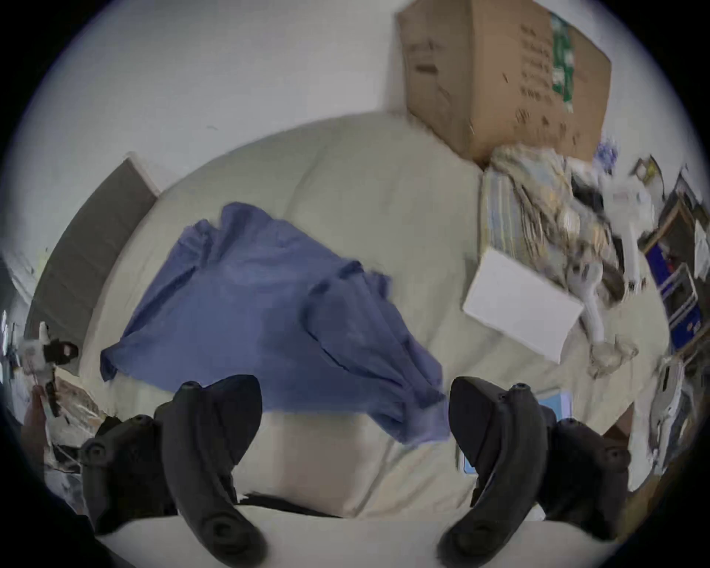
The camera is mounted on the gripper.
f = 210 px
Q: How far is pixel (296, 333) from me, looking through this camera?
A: 238 mm.
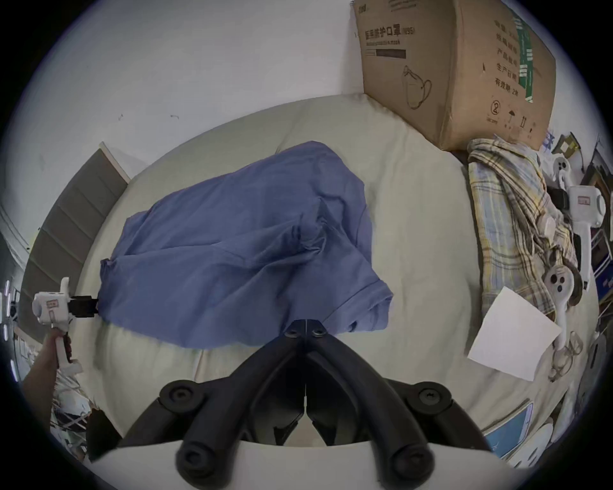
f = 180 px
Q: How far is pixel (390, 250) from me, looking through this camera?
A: 196 mm.
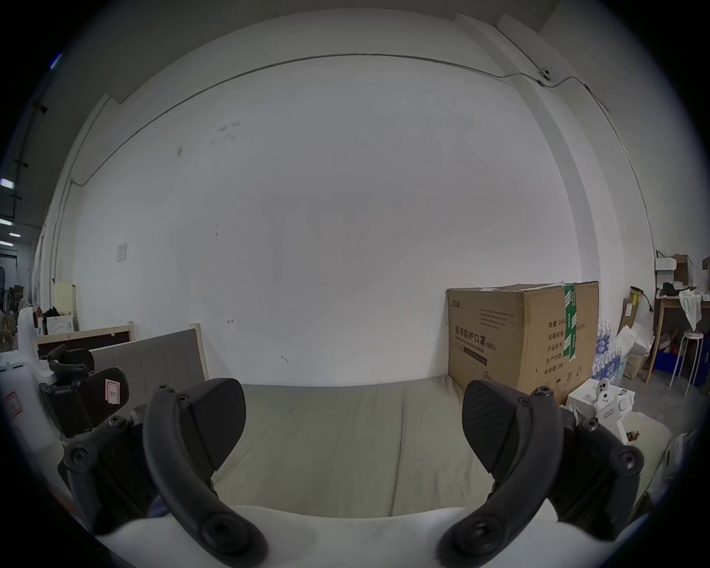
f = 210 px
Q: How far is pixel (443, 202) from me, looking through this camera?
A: 1082 mm.
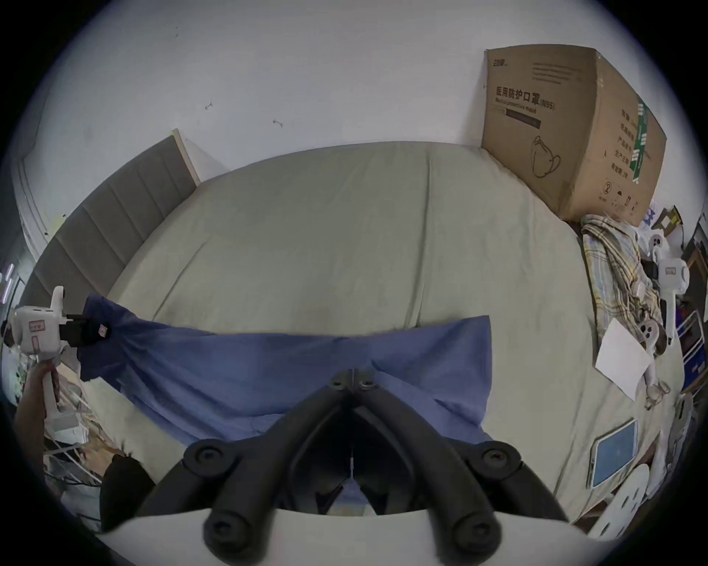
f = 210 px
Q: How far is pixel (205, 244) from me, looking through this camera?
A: 423 mm.
